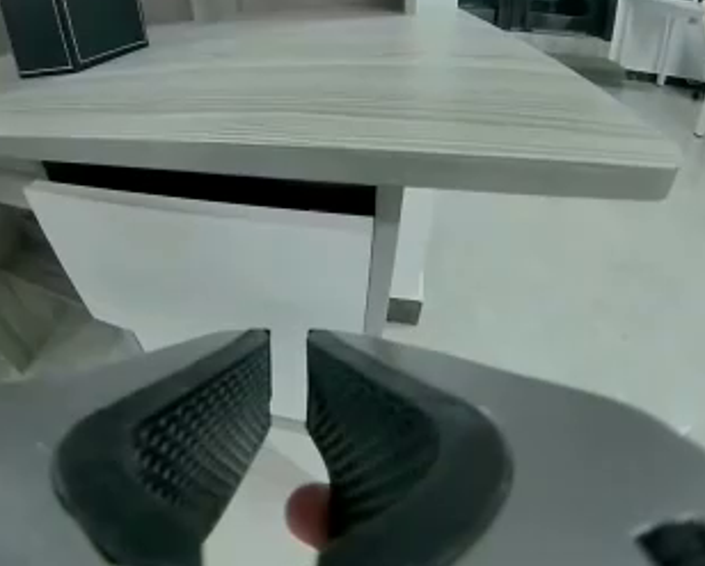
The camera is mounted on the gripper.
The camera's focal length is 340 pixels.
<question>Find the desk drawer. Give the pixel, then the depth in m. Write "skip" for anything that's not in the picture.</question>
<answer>(x=202, y=264), 0.16 m</answer>
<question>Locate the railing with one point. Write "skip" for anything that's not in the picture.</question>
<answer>skip</answer>
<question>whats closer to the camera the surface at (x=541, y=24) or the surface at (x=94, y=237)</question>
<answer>surface at (x=94, y=237)</answer>
